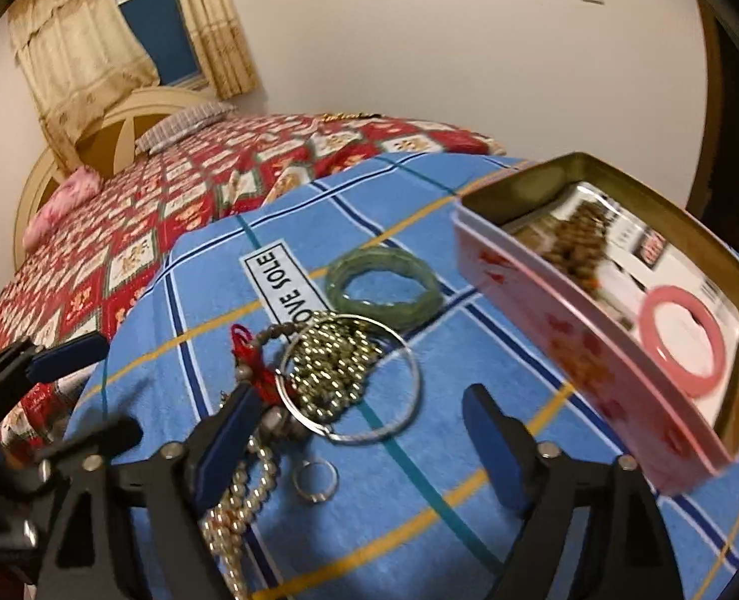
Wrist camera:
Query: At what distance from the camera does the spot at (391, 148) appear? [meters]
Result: 0.370 meters
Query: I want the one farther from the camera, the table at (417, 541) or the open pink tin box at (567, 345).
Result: the open pink tin box
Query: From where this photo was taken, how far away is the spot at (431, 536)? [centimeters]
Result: 8.7 centimeters
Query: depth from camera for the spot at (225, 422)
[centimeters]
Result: 8.1 centimeters
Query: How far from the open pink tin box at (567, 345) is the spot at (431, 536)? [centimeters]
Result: 9.6 centimeters
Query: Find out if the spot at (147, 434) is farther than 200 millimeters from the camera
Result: nope
